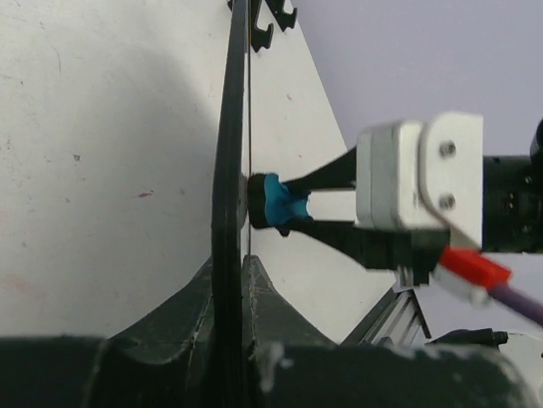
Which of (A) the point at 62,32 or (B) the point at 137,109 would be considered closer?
(A) the point at 62,32

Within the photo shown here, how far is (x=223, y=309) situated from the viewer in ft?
0.28

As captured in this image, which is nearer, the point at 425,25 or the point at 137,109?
the point at 137,109

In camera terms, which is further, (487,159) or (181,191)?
(181,191)

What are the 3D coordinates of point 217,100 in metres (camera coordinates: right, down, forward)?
(-0.055, -0.106, 0.441)

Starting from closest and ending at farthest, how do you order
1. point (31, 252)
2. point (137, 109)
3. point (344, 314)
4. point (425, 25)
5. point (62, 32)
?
point (31, 252) < point (62, 32) < point (137, 109) < point (344, 314) < point (425, 25)

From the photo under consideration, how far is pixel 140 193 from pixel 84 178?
46 millimetres

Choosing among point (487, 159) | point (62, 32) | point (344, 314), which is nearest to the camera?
point (487, 159)

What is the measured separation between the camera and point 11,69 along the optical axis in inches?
9.63

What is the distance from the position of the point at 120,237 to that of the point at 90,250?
0.083 ft

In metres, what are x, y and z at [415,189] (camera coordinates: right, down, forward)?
(0.054, -0.006, 0.164)

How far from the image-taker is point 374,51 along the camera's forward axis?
2.502 ft

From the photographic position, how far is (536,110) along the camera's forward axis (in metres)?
0.66

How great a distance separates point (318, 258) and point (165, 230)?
24.6 cm

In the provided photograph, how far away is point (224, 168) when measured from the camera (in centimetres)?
9.3

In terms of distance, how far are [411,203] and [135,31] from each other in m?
0.30

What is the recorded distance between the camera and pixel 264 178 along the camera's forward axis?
11.24 inches

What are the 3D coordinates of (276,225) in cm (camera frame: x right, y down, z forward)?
(0.3, 1.5, 29.2)

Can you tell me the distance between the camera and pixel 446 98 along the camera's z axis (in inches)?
28.24

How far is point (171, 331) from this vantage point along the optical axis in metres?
0.08

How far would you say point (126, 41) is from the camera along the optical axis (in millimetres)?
344

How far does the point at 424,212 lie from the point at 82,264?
0.18 m

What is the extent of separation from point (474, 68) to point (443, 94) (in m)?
0.06
